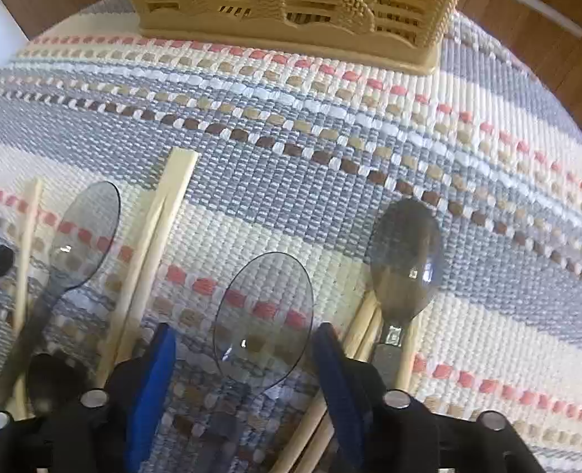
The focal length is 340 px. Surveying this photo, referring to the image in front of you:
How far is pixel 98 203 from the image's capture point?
142mm

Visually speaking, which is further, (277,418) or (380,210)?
(380,210)

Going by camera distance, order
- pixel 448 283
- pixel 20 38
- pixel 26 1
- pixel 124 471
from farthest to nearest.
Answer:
pixel 20 38 → pixel 26 1 → pixel 448 283 → pixel 124 471

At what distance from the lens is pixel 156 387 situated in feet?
0.289

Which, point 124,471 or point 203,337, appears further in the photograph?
point 203,337

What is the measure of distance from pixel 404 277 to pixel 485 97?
12.0cm

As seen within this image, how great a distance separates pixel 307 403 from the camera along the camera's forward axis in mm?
118

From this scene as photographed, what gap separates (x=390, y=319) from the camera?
0.413 feet

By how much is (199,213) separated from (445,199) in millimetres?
107

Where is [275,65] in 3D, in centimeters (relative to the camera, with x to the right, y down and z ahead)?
(-0.6, -9.0, 16.5)

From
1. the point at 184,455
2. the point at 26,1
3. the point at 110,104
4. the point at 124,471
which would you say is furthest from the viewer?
the point at 26,1

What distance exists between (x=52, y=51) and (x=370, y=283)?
25.9 centimetres

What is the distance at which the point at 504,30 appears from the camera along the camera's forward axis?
25.1 centimetres

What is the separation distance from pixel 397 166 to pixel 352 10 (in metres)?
0.077

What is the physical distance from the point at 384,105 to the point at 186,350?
14.3 centimetres

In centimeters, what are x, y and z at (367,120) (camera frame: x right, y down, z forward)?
(3.7, -5.4, 15.3)

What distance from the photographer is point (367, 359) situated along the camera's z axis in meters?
0.121

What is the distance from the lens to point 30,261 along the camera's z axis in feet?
0.435

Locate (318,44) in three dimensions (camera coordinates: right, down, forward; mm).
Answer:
(17, -101, 162)

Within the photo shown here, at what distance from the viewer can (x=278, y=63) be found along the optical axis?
0.543ft

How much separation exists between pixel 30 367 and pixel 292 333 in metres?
0.112

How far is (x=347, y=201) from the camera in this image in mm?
142

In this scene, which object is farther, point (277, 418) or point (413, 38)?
point (413, 38)
